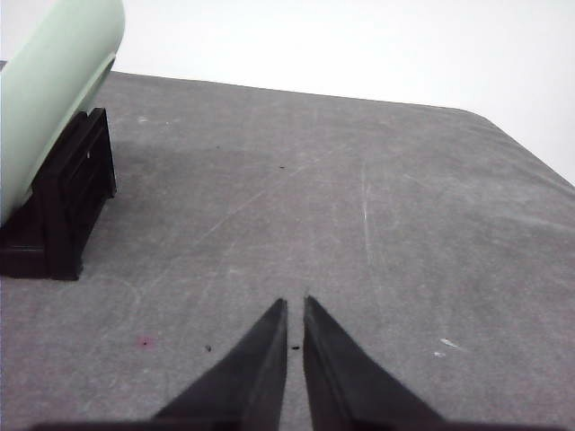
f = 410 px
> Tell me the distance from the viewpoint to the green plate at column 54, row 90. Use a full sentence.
From where the picture was taken, the green plate at column 54, row 90 is about 20.0cm away.
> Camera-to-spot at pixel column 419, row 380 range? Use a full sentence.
The camera sees the spot at pixel column 419, row 380 at a depth of 24.4cm.
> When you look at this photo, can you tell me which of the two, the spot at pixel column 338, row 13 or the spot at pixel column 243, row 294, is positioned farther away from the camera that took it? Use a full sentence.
Of the spot at pixel column 338, row 13 and the spot at pixel column 243, row 294, the more distant from the viewpoint is the spot at pixel column 338, row 13.
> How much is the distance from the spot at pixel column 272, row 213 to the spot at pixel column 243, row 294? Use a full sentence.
A string stretched from the spot at pixel column 272, row 213 to the spot at pixel column 243, row 294 would measure 10.9cm.
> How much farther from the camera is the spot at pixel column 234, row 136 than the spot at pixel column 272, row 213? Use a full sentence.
The distance from the camera to the spot at pixel column 234, row 136 minus the distance to the spot at pixel column 272, row 213 comes out to 12.9cm.
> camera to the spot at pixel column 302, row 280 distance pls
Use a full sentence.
The spot at pixel column 302, row 280 sits 30.3cm from the camera.
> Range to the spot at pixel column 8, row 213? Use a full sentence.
The spot at pixel column 8, row 213 has a depth from the camera of 22.9cm.
